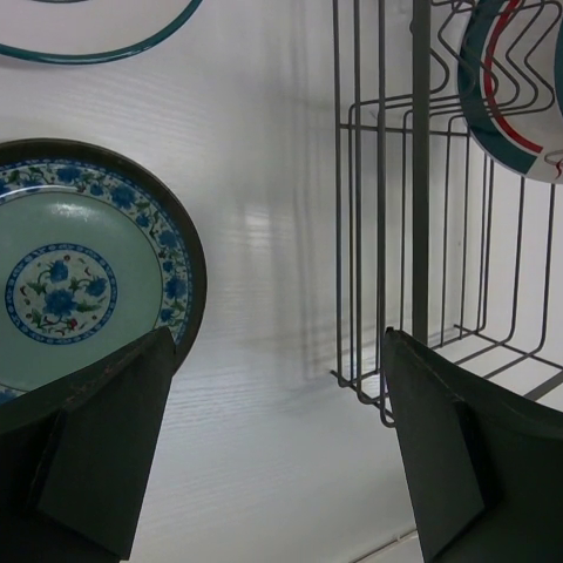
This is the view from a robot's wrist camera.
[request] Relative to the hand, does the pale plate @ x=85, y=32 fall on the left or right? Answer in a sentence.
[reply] The pale plate @ x=85, y=32 is positioned to the gripper's left.
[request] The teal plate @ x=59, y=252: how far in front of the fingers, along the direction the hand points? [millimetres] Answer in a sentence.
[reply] Moving straight along its axis, the tool tip reaches the level of the teal plate @ x=59, y=252 after 82 millimetres.
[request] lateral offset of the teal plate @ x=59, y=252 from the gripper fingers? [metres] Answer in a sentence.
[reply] The horizontal offset in the image from the tool tip to the teal plate @ x=59, y=252 is 0.115 metres left.
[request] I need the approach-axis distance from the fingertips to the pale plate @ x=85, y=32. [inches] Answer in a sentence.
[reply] Depth-wise, along the approach, the pale plate @ x=85, y=32 lies in front of the fingers by 6.4 inches.
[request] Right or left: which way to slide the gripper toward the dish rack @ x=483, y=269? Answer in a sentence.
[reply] Relative to the end effector, the dish rack @ x=483, y=269 falls on the right.
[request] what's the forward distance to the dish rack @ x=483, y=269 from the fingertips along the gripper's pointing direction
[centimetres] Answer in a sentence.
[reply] Along where the gripper points, the separation between its tips and the dish rack @ x=483, y=269 is 24.5 centimetres.
